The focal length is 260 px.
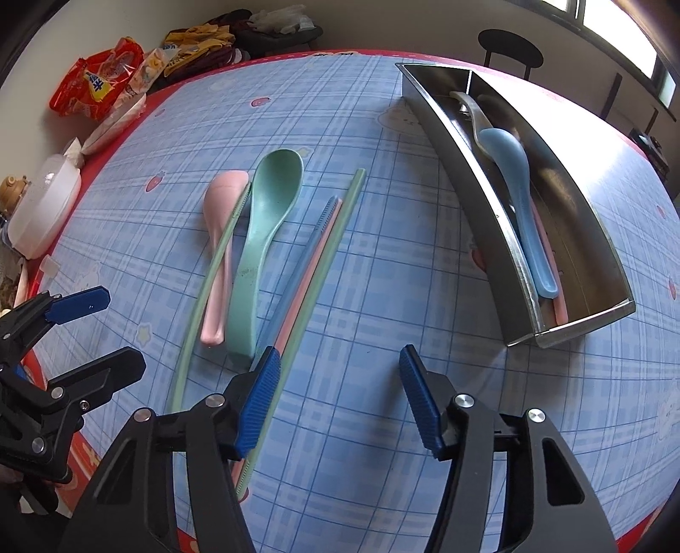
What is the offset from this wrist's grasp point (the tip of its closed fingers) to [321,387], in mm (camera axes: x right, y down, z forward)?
(-10, 16, -4)

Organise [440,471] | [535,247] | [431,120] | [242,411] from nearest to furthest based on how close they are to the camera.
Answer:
[242,411] < [440,471] < [535,247] < [431,120]

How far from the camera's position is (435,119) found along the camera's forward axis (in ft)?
0.507

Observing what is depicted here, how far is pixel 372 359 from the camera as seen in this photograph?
0.421 feet

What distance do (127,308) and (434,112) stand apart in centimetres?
27.8

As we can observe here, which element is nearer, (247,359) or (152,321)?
(247,359)

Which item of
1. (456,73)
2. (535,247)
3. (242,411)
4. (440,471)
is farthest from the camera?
(456,73)

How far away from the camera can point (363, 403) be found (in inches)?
4.71

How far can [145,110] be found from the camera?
0.369 meters

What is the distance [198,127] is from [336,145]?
0.671 ft

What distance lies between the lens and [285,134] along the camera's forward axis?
216 mm

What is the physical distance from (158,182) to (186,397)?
0.225 m

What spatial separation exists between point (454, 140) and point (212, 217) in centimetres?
16.8

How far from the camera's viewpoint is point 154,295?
16.0 cm

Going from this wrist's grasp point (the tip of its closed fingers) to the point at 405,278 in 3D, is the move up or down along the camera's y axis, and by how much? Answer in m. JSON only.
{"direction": "up", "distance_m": 0.039}

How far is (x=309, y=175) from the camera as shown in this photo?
0.186m

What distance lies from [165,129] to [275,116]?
0.206 meters

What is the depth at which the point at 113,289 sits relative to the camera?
16.8 cm

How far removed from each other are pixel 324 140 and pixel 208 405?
21.4 cm

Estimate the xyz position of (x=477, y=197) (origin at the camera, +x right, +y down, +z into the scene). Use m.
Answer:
(0.078, -0.048, 0.126)

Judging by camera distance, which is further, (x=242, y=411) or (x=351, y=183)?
(x=351, y=183)

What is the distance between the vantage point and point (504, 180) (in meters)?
0.164

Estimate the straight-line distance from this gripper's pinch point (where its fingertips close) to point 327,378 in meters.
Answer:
0.014

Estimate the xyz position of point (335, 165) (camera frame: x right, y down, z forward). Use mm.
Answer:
(-2, -91, 188)

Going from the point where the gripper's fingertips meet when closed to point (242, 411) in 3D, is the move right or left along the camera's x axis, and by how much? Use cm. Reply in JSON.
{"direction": "left", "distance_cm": 3.2}

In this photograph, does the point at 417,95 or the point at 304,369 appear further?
the point at 417,95

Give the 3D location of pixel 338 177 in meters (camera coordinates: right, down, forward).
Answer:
(0.001, -0.078, 0.182)
